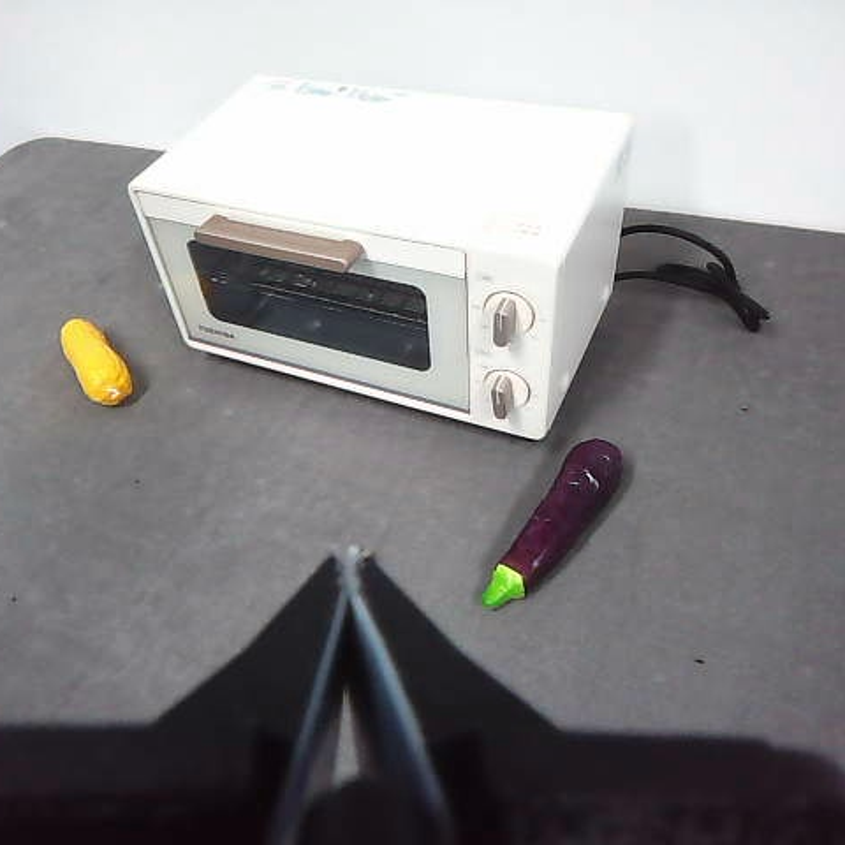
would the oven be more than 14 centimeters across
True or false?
True
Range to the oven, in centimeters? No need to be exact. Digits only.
57
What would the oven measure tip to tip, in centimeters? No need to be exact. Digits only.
41
